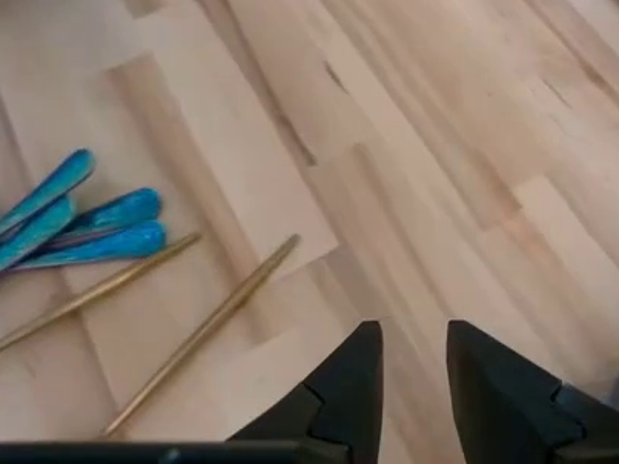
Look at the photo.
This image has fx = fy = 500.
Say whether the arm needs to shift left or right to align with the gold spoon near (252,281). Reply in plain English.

Left, that's it.

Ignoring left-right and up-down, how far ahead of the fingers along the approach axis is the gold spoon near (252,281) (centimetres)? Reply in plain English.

About 14 centimetres.

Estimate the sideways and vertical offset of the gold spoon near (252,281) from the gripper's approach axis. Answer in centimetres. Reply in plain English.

Move the gripper 7 centimetres to the left and 5 centimetres down.

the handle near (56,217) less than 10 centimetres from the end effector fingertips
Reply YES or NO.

NO

